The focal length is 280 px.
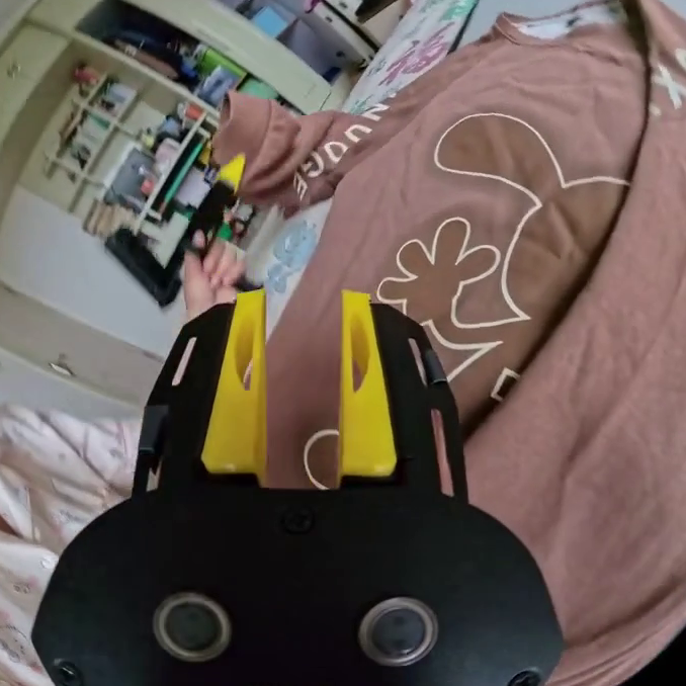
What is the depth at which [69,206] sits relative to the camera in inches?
66.35

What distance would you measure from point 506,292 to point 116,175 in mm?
3022

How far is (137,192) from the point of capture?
1.852 meters

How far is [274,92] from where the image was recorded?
1.801 metres

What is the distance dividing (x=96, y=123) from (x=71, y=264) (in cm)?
143.1

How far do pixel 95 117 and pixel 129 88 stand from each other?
1.385 ft

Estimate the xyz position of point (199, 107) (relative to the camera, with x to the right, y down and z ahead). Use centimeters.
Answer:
(-110.0, -185.4, 157.3)

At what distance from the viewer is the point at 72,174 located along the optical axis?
156.2cm

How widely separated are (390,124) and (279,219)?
0.331m

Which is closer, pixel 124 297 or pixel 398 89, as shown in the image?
pixel 398 89

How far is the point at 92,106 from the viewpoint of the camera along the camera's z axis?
1.310 metres

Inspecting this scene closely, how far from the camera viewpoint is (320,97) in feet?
6.535

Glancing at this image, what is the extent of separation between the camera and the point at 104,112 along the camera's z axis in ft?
4.589

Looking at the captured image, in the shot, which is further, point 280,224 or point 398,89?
point 280,224

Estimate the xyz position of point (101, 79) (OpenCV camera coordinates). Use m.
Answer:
(-2.096, -2.292, 1.185)

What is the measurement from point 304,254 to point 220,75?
97.74 inches

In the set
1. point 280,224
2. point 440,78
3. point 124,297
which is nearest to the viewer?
point 440,78

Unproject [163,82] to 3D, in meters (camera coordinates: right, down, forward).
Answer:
(-1.360, -2.015, 1.319)

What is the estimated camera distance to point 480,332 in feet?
0.584

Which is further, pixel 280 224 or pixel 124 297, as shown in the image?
pixel 124 297

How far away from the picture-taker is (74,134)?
4.432 feet

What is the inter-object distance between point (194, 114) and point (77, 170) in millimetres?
1299

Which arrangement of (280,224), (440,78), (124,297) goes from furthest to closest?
(124,297)
(280,224)
(440,78)
